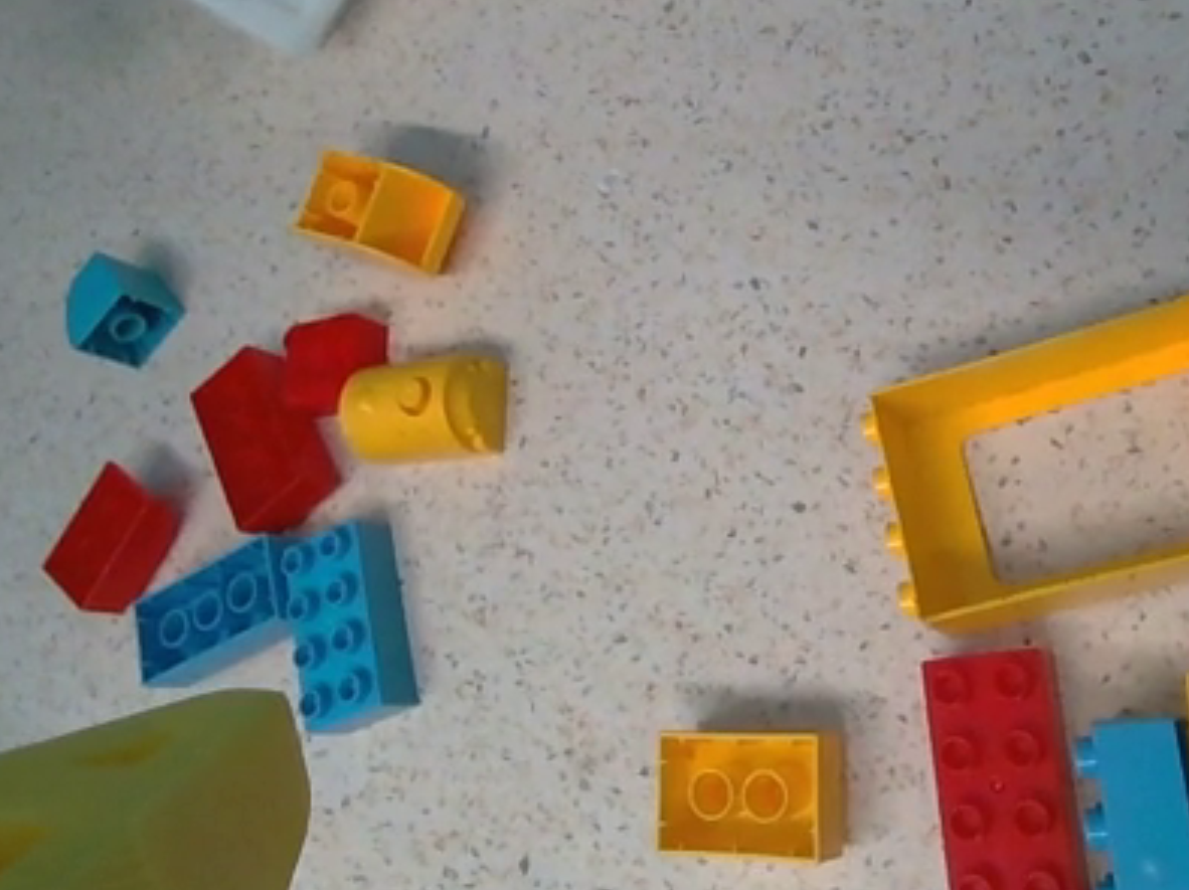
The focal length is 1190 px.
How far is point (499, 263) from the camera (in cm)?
43.0
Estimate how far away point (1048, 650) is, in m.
0.303
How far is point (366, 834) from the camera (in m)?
0.382
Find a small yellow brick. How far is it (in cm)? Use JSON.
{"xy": [752, 794], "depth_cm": 31.5}
